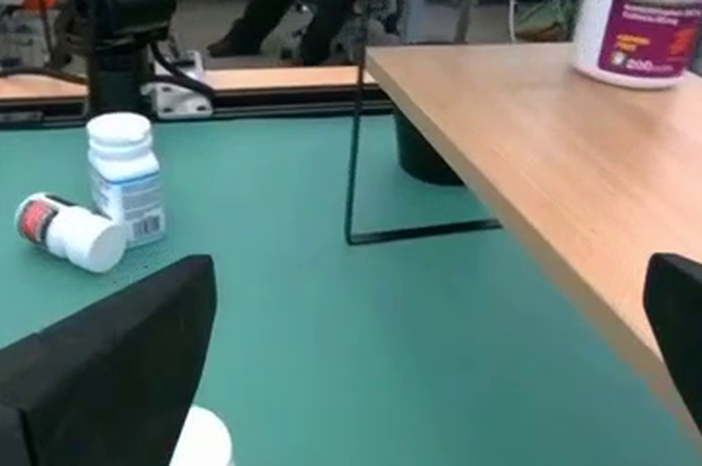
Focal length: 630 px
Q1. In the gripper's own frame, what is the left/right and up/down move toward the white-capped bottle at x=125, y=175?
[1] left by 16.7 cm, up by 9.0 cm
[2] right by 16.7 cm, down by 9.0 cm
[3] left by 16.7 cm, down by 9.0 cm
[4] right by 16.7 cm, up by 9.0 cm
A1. 3

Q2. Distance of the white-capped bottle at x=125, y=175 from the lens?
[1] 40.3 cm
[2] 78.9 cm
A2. 1

